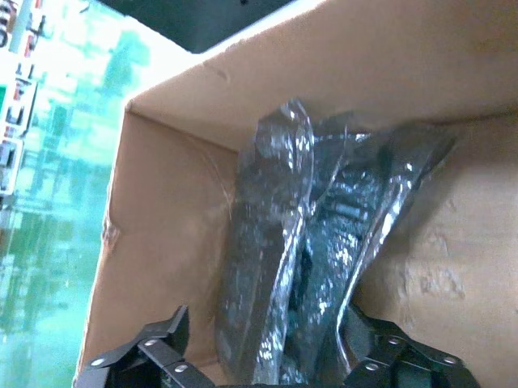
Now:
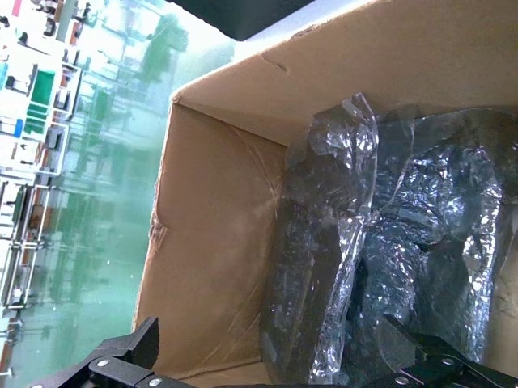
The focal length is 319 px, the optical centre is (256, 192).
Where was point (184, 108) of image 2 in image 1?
[135, 116]
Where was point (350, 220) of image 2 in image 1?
[292, 213]
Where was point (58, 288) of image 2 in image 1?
[10, 317]
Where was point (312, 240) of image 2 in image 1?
[260, 236]
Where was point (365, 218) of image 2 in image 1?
[305, 210]
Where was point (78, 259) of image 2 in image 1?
[32, 283]
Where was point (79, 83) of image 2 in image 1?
[34, 97]
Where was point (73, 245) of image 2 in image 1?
[27, 268]
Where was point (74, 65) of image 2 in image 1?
[28, 78]
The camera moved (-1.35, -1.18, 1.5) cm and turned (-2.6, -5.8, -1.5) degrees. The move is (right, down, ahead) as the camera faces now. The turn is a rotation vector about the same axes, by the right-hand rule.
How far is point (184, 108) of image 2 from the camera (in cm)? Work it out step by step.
Match in image 1: (135, 116)
Lens distortion: small
With the camera's turn undone = (135, 116) rotated by (2.6, 5.8, 1.5) degrees = (172, 101)
Shift in x = 172 − 184 = -12 px
Pixels from centre = 172 − 256 = -84 px
Depth = (focal length × move right − pixels from centre × move ahead) / shift = (319 × (-1.35) − (-84) × 1.5) / (-12) = (-430.65 − (-126)) / (-12) = -304.65 / (-12) = 25.4 cm
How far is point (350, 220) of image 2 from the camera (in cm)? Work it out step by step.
Match in image 1: (292, 213)
Lens distortion: small
With the camera's turn undone = (292, 213) rotated by (2.6, 5.8, 1.5) degrees = (325, 200)
Shift in x = 325 − 350 = -25 px
Pixels from centre = 325 − 256 = 69 px
Depth = (focal length × move right − pixels from centre × move ahead) / shift = (319 × (-1.35) − 69 × 1.5) / (-25) = (-430.65 − 103.5) / (-25) = -534.15 / (-25) = 21.4 cm
